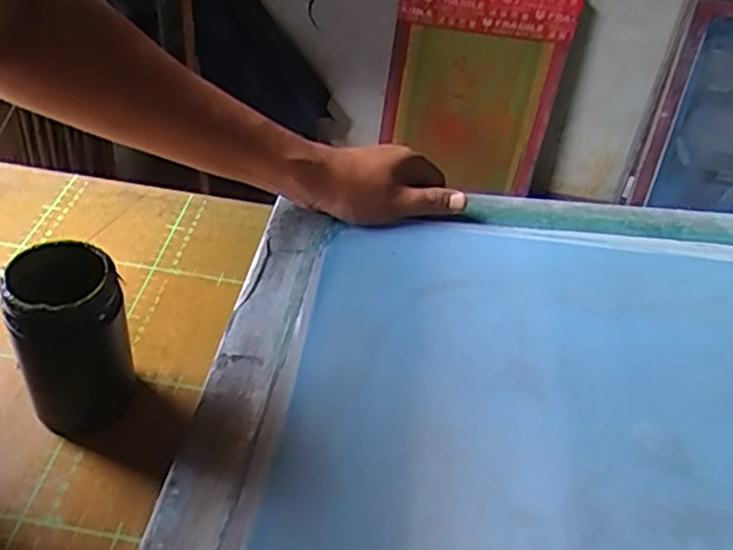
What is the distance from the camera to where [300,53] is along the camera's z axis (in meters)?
1.995

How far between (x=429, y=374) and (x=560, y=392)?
7.4cm

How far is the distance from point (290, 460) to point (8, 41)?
0.308 meters

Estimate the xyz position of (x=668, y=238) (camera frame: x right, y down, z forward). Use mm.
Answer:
(215, -26, 501)

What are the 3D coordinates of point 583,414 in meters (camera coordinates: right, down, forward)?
(0.118, 0.076, 0.381)

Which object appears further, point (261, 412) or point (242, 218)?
point (242, 218)

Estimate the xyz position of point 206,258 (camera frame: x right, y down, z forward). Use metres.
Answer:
(-0.120, -0.012, 0.510)

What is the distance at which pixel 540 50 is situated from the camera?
1.768m

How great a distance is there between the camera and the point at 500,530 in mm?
328

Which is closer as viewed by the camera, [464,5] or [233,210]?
[233,210]

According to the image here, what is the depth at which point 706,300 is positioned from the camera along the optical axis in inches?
17.90

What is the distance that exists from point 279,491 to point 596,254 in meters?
0.280

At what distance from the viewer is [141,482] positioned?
0.368 meters

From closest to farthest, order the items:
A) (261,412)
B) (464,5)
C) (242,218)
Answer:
(261,412) < (242,218) < (464,5)

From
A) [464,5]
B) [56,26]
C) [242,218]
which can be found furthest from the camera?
[464,5]

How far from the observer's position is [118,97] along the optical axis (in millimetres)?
446

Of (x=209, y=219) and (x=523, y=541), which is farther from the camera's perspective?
(x=209, y=219)

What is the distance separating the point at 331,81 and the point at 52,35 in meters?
1.643

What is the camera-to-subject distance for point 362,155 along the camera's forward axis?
0.501 m

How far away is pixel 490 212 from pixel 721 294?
0.530 ft

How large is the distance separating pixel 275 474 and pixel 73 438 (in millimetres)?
123

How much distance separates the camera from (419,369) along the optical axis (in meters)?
0.414

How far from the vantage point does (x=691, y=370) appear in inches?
16.06
